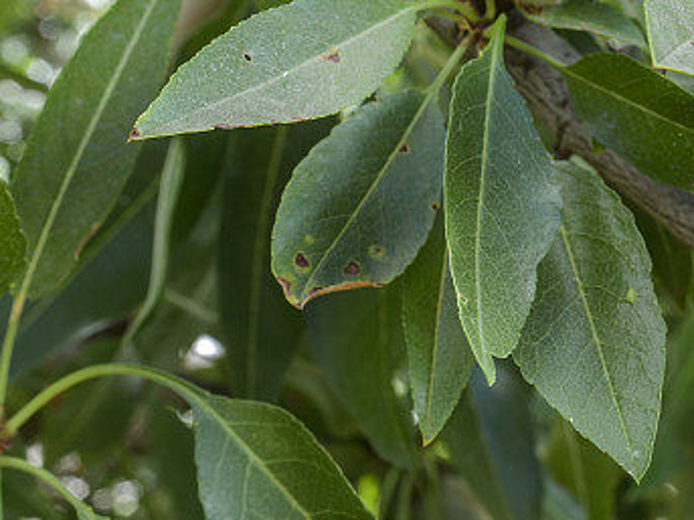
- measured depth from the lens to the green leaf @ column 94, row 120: 25.9 centimetres
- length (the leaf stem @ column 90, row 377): 2.5 centimetres
